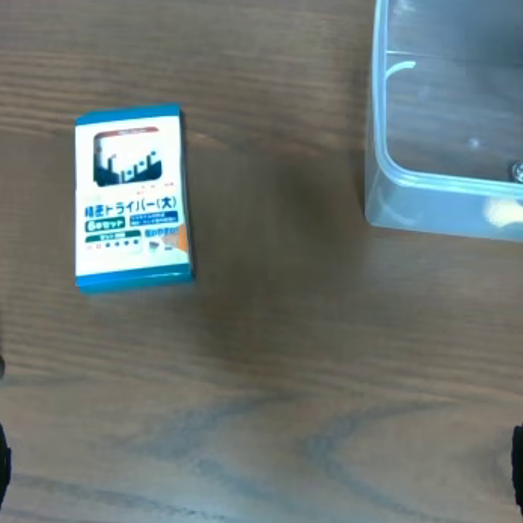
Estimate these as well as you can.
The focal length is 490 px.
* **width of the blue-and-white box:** 77 mm.
